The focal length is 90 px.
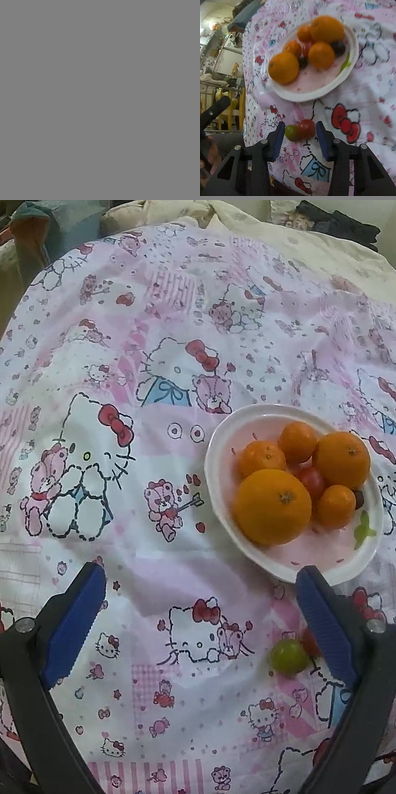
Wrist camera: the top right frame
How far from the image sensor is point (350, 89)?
11.4cm

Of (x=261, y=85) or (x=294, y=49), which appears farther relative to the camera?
(x=261, y=85)

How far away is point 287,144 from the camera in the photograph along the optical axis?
17.6cm

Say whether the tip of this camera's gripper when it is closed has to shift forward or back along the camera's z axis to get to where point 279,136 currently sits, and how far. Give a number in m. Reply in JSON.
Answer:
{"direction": "back", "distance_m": 0.034}

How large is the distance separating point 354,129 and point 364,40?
142 mm

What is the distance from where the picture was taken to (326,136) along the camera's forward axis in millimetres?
85

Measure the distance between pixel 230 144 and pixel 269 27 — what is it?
0.516 meters

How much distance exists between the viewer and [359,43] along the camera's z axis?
108 mm

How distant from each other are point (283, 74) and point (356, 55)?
0.400 ft

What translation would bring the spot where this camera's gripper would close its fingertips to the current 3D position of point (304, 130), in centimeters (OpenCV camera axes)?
(0.6, 1.1, 1.3)

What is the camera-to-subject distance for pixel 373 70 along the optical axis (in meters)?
0.093

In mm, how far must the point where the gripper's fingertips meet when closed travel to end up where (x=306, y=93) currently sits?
53

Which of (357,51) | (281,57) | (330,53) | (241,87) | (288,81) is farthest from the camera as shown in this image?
(241,87)

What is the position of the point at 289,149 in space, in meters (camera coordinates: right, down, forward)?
(-0.019, 0.103, 0.168)

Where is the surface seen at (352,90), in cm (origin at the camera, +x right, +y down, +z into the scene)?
(7.4, -1.0, 11.2)

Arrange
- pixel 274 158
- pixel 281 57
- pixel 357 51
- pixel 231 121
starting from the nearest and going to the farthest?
pixel 274 158 < pixel 357 51 < pixel 281 57 < pixel 231 121

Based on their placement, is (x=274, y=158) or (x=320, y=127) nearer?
(x=274, y=158)

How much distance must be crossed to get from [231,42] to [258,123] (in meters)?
2.782

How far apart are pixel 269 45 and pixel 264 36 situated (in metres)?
0.107

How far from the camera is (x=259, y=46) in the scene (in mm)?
303

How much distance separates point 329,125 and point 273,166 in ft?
0.543

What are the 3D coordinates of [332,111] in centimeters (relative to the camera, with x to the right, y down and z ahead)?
(5.2, 2.1, 13.4)

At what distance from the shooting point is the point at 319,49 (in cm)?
12.6

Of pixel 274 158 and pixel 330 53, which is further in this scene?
pixel 330 53

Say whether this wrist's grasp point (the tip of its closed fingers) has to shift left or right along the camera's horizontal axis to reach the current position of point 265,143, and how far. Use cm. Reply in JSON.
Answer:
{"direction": "left", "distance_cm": 3.5}

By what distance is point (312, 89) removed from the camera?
149 millimetres

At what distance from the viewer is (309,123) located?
143mm
